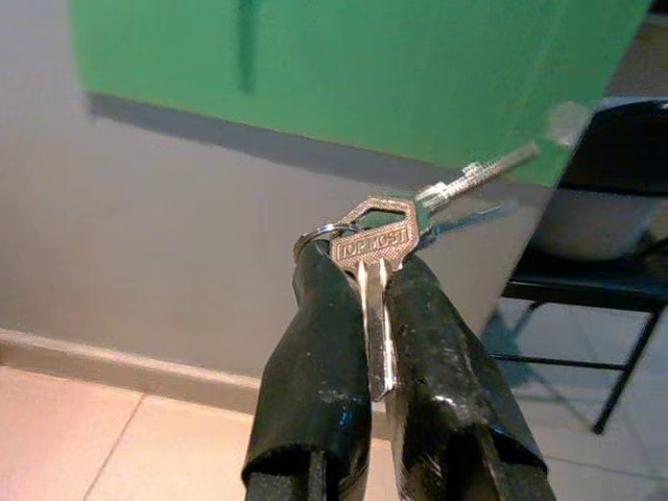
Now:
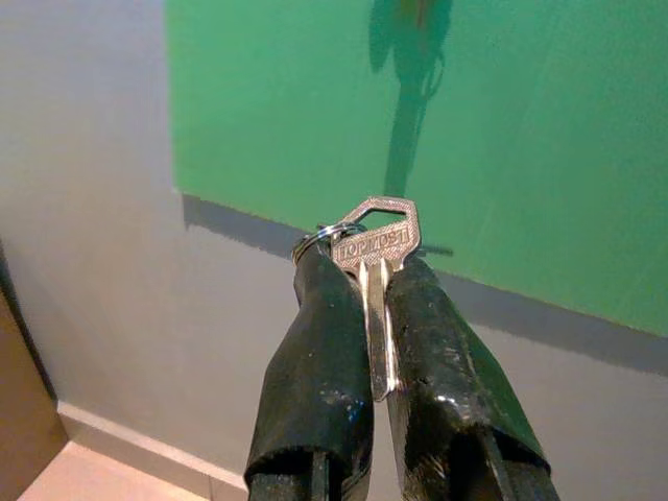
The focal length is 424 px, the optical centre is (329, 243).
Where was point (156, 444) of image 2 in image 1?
[89, 349]
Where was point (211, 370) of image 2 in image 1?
[144, 260]
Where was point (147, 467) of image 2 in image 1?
[81, 373]
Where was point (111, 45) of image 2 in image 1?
out of view
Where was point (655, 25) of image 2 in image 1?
out of view
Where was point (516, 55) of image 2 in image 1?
out of view
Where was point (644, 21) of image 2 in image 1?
out of view
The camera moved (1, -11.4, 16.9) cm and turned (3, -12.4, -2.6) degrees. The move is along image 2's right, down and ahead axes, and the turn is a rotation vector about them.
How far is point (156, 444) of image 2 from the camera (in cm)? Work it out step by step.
Match in image 1: (89, 349)
Lens distortion: small
Corrected for the turn = (89, 349) rotated by (-3, 12.4, 2.6) degrees = (192, 354)
Disparity in y = 354 - 444 = -90 px
Pixels from centre = 354 - 243 = 111 px
Depth = (focal length × move down - pixels from centre × move ahead) / disparity = (424 × (-11.4) - 111 × 16.9) / (-90) = (-4833.6 - 1875.9) / (-90) = -6709.5 / (-90) = 74.5 cm
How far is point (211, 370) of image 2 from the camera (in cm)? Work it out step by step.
Match in image 1: (144, 260)
Lens distortion: small
Corrected for the turn = (144, 260) rotated by (-3, 12.4, 2.6) degrees = (244, 275)
Disparity in y = 275 - 370 = -95 px
Pixels from centre = 275 - 243 = 32 px
Depth = (focal length × move down - pixels from centre × move ahead) / disparity = (424 × (-11.4) - 32 × 16.9) / (-95) = (-4833.6 - 540.8) / (-95) = -5374.4 / (-95) = 56.6 cm
